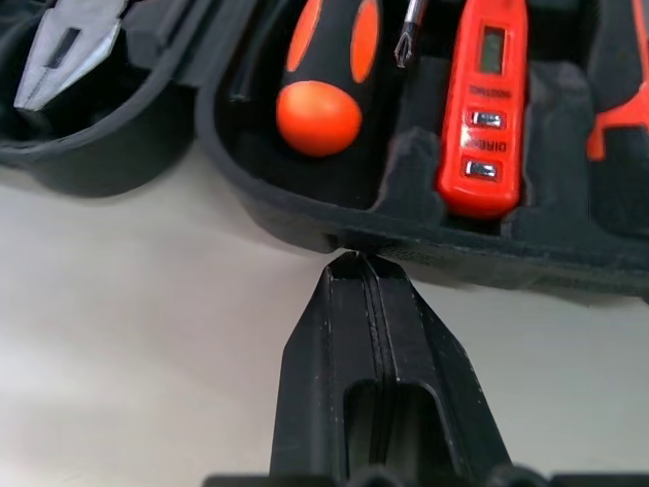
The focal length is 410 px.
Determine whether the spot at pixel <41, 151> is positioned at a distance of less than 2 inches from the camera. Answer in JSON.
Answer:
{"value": false}
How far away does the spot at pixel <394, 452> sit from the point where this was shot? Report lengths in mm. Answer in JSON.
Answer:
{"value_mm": 62}
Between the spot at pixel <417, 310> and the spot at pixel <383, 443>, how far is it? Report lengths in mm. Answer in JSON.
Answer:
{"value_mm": 22}
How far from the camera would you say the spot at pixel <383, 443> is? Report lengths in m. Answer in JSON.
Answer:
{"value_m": 0.062}
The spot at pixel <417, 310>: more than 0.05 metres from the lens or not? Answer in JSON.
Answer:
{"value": true}
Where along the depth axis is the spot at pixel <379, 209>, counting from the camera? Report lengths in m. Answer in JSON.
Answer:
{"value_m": 0.093}
